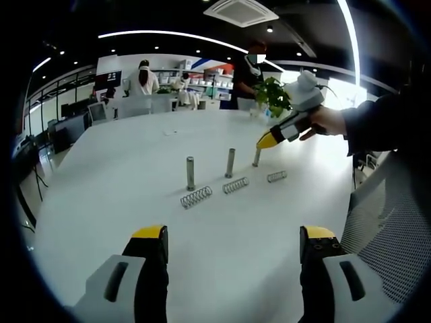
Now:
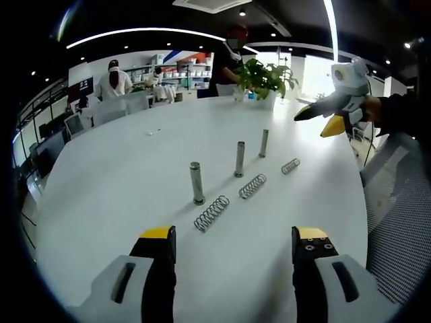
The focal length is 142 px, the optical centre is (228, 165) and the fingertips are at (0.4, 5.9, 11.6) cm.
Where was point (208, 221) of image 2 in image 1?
[191, 201]
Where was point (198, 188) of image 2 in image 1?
[190, 177]
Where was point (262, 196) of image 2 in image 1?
[243, 195]
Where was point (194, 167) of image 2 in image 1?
[189, 160]
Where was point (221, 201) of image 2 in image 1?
[206, 190]
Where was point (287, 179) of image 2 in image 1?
[270, 186]
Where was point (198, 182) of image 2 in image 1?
[191, 172]
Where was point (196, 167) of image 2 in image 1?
[191, 160]
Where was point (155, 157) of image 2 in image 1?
[167, 152]
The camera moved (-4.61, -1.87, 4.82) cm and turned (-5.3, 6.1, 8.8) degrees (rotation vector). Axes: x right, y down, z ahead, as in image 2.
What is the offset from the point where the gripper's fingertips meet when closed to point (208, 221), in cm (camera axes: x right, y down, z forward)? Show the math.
In image 1: (191, 201)
Lens distortion: small
Without the rotation = (191, 201) rotated by (5.3, -6.1, -8.8) degrees = (180, 195)
Disparity in x = 180 − 208 = -28 px
Pixels from centre = 180 − 228 = -48 px
Depth = (focal length × move right − pixels from centre × move ahead) ÷ disparity = (142 × (-4.61) − (-48) × 4.82) ÷ (-28) = (-654.62 − (-231.36)) ÷ (-28) = -423.26 ÷ (-28) = 15.1 cm
Right of the camera ≈ -2.3 cm
Down from the camera ≈ 6.3 cm
From the fingertips = (right, down, depth) − fingertips = (-2.3, 6.3, 15.1) − (0.4, 5.9, 11.6) = (-2.7, 0.4, 3.5) cm
Would the fingertips close on that exact spot? no
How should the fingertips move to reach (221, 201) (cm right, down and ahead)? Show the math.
In image 1: (206, 190)
Lens distortion: small
Without the rotation = (206, 190) rotated by (5.3, -6.1, -8.8) degrees = (194, 181)
Disparity in x = 194 − 221 = -27 px
Pixels from centre = 194 − 228 = -34 px
Depth = (focal length × move right − pixels from centre × move ahead) ÷ disparity = (142 × (-4.61) − (-34) × 4.82) ÷ (-27) = (-654.62 − (-163.88)) ÷ (-27) = -490.74 ÷ (-27) = 18.2 cm
Right of the camera = (x − centre x) × depth ÷ focal length = (221 − 228) × 18.2 ÷ 142 = -0.9 cm
Down from the camera = (y − centre y) × depth ÷ focal length = (201 − 165) × 18.2 ÷ 142 = 4.6 cm
From the fingertips = (right, down, depth) − fingertips = (-0.9, 4.6, 18.2) − (0.4, 5.9, 11.6) = (-1.3, -1.3, 6.6) cm
Would the fingertips close on that exact spot? no
